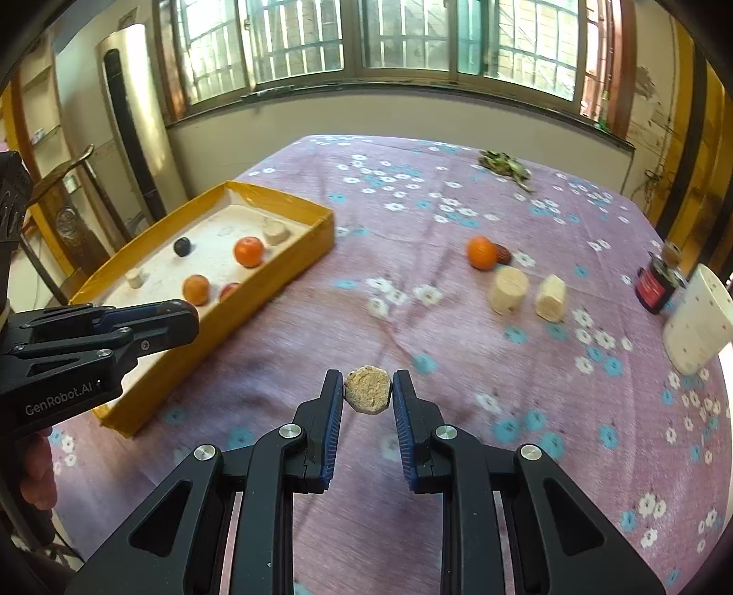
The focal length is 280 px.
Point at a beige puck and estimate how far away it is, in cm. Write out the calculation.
Pixel: (367, 385)
Edges: (367, 365), (367, 413)
Size in the image = 413 - 365 = 48 px
Actual size ≈ 2.1 cm
Distance = focal length · actual size / size in the image = 280 · 2.1 / 48 = 12.2 cm
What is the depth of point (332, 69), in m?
1.109
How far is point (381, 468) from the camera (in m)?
0.160
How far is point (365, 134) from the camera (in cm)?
117.1
